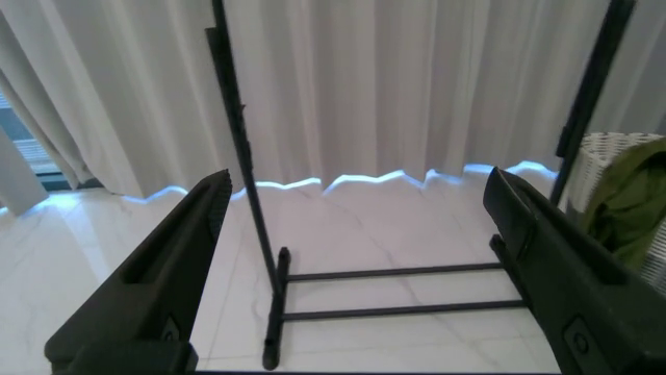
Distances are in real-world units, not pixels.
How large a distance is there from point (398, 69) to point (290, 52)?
1.351ft

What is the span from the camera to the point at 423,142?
1410mm

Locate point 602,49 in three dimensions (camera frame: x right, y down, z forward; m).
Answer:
(0.513, -0.265, 0.637)

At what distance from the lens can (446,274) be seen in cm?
106.5

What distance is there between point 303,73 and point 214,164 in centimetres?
54.8

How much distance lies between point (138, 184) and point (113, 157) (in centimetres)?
14.9

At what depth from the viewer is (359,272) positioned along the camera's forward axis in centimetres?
108.8

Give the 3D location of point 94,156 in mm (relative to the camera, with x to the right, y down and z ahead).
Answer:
(-1031, -140, 1452)

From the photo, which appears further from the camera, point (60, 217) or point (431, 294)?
point (60, 217)

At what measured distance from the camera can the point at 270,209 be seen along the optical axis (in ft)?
4.647

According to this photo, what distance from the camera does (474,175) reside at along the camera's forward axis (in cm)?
153.8

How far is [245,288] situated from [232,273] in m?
0.085

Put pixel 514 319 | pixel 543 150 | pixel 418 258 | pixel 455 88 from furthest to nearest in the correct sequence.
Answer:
pixel 543 150 > pixel 455 88 > pixel 418 258 > pixel 514 319

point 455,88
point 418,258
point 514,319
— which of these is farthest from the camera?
point 455,88

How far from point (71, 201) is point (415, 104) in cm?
158.7

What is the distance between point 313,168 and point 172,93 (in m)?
0.642

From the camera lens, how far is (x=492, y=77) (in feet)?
4.306

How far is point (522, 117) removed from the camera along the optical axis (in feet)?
4.595

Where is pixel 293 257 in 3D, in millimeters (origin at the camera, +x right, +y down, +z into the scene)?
(-132, 241, 1184)

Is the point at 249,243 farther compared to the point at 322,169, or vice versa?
the point at 322,169

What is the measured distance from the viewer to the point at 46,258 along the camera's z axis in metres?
1.234

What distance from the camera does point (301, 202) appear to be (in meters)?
1.452
